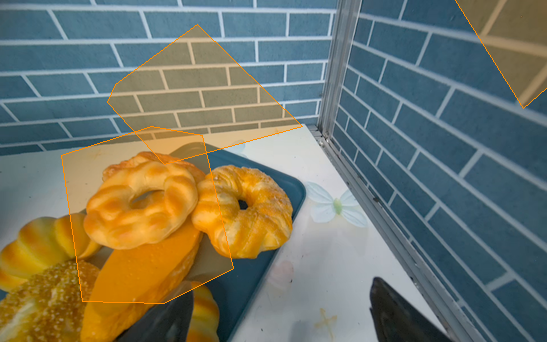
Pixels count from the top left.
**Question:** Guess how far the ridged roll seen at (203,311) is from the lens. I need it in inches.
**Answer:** 6.8

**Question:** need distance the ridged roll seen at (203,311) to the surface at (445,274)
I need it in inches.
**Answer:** 12.4

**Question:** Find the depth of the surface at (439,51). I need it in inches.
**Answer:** 9.4

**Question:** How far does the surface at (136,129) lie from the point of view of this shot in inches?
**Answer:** 17.0

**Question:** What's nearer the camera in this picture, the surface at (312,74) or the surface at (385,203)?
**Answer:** surface at (385,203)

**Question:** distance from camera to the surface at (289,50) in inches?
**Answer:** 16.2

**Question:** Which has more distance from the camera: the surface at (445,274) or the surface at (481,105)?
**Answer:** surface at (445,274)

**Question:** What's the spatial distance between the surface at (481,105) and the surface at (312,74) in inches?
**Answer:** 12.7

